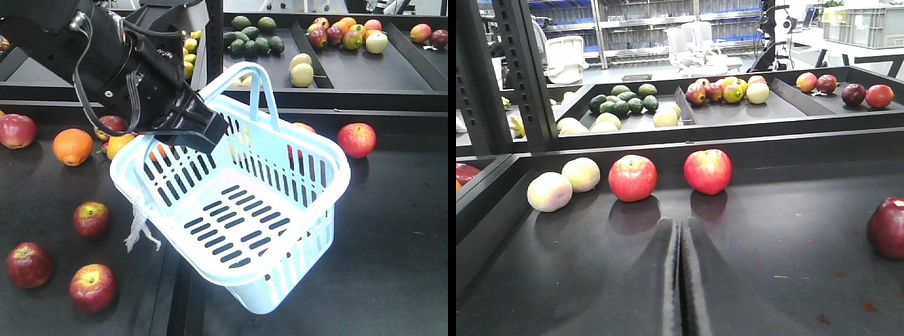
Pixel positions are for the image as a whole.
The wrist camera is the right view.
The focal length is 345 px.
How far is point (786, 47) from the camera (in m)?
2.129
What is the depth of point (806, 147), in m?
0.794
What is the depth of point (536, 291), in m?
0.491
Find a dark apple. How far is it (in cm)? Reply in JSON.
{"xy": [887, 228], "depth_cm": 47.6}
